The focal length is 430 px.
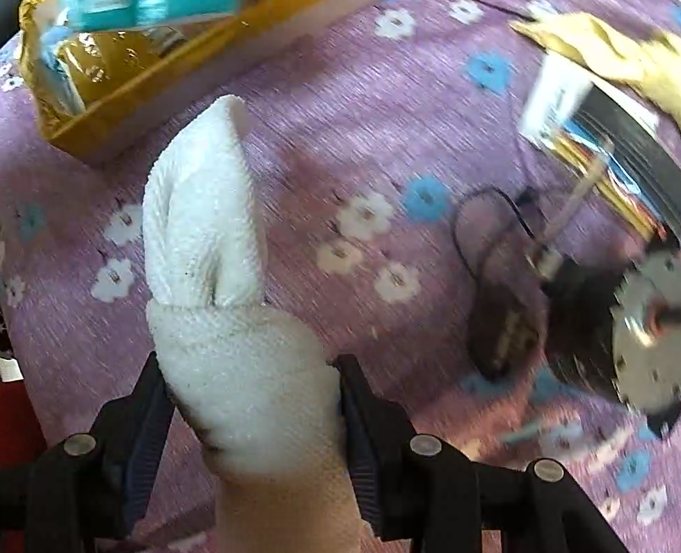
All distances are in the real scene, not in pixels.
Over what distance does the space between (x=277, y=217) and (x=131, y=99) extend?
99 millimetres

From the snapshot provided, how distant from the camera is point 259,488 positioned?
0.316ft

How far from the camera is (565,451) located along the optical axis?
16.5cm

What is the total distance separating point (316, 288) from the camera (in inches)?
7.69

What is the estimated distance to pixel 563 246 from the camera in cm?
18.4

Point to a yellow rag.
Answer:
(675, 75)

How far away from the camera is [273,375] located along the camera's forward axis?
3.90 inches

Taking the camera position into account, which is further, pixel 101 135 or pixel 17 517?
pixel 101 135

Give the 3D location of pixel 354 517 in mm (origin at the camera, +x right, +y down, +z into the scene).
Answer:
(7, 66, 105)

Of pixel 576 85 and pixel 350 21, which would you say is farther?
pixel 350 21

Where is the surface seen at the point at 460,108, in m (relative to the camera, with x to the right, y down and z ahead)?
(0.066, -0.085, 0.205)

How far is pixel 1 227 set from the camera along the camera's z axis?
0.711 feet

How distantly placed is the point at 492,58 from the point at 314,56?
0.10 metres

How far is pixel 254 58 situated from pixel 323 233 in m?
0.11

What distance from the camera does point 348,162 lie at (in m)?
0.21

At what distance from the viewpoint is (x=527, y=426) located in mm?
171

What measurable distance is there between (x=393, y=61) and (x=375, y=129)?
4.5 centimetres

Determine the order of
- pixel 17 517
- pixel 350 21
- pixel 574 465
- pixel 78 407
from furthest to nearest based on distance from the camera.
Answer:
pixel 350 21
pixel 78 407
pixel 574 465
pixel 17 517

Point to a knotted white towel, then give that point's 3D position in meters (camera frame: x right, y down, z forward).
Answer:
(229, 310), at (-0.027, 0.008, 0.101)
